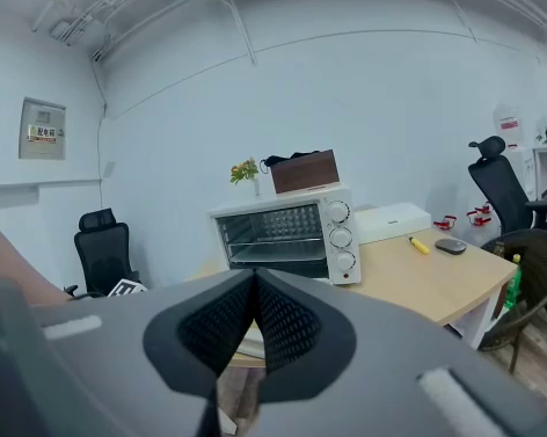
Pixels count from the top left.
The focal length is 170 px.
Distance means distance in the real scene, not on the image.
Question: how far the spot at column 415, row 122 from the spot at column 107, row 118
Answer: 302.6 cm

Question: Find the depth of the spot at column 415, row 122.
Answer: 105.2 cm

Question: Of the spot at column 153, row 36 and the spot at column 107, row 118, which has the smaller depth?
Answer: the spot at column 153, row 36

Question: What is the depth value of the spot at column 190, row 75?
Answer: 110.5 cm

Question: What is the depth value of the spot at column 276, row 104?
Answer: 112.7 cm

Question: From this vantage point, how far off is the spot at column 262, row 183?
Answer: 127.3 cm

